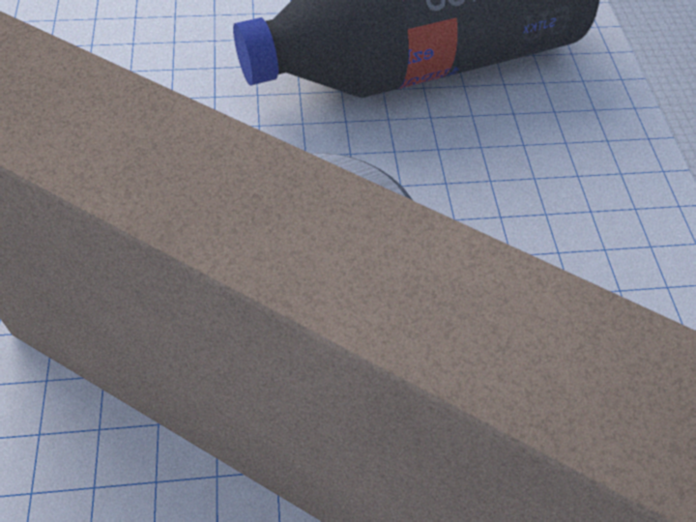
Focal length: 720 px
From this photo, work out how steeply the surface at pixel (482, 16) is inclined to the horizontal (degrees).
62
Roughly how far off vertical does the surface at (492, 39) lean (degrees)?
6
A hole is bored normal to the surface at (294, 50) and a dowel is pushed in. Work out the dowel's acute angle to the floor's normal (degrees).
67
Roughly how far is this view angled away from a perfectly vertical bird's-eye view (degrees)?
34
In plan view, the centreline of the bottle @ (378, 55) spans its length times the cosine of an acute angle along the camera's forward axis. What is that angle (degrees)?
64
